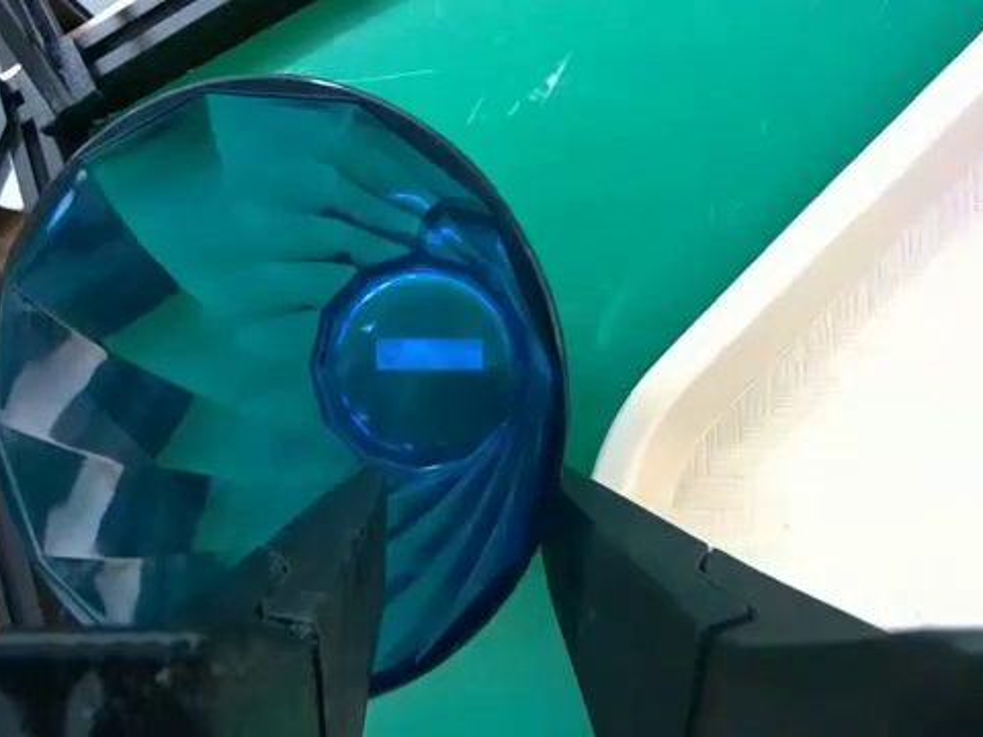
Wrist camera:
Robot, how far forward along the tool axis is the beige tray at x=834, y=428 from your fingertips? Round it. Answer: 0.05 m more.
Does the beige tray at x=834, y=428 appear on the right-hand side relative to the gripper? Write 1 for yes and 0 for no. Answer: 1
